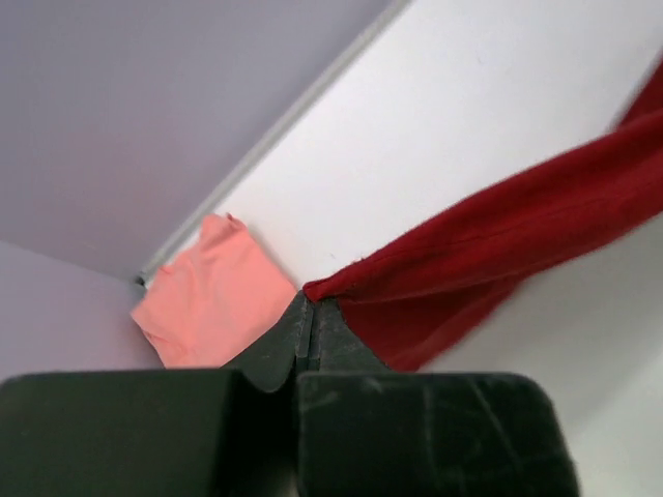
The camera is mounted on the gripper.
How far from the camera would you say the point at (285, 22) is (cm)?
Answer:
61.2 centimetres
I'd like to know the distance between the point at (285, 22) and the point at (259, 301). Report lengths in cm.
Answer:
42.4 centimetres
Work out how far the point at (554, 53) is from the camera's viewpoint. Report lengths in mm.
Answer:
554 millimetres
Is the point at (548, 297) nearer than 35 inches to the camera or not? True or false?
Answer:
true
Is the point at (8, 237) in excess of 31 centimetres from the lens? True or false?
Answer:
true
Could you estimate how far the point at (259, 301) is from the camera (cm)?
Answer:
57.6 centimetres
